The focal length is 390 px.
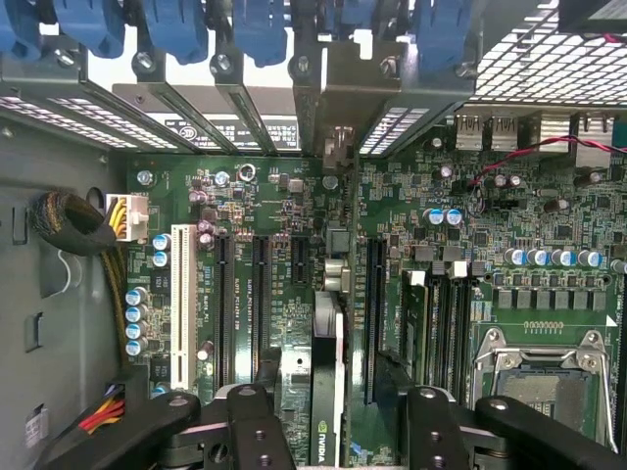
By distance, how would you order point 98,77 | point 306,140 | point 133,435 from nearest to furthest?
point 133,435 < point 98,77 < point 306,140

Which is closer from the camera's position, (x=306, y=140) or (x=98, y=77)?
(x=98, y=77)

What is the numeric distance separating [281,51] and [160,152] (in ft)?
0.434

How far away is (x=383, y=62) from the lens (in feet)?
0.323

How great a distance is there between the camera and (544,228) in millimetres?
210

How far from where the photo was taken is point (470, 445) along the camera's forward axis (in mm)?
90

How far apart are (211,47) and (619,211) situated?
228 millimetres

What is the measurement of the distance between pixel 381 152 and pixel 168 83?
4.53 inches

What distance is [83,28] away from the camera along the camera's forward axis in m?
0.087

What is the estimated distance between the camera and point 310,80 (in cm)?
10.2

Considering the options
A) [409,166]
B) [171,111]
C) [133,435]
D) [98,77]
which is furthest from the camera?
[409,166]

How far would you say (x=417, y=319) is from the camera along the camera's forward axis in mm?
211

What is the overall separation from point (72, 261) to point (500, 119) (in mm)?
212

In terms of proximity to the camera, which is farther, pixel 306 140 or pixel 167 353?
pixel 167 353

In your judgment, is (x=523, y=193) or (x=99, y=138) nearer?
(x=99, y=138)

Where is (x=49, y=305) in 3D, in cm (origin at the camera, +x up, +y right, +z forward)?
(-2.8, -11.1, 16.1)

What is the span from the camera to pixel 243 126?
151 mm

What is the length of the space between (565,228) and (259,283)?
171mm

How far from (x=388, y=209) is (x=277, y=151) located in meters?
0.067

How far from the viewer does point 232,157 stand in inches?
8.20

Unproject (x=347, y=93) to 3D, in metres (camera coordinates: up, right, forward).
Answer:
(0.039, 0.009, 0.103)

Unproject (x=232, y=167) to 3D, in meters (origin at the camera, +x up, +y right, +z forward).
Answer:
(0.039, -0.043, 0.208)

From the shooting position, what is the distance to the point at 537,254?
0.203 meters
